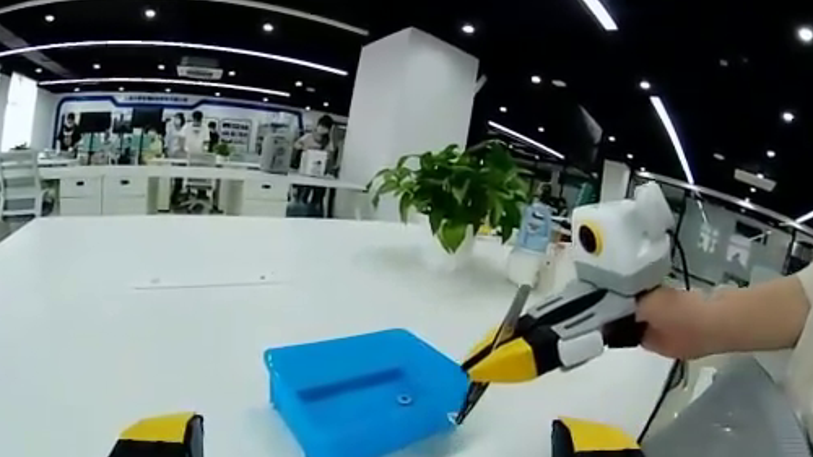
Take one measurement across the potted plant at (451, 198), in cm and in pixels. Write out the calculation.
True span ≈ 32.4 cm
Edge pixels: (399, 210), (528, 182)
Span in the image = √((528 − 399)² + (210 − 182)²) = 132 px
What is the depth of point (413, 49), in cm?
273.2
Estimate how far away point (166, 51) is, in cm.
361.6
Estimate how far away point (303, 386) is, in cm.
30.9
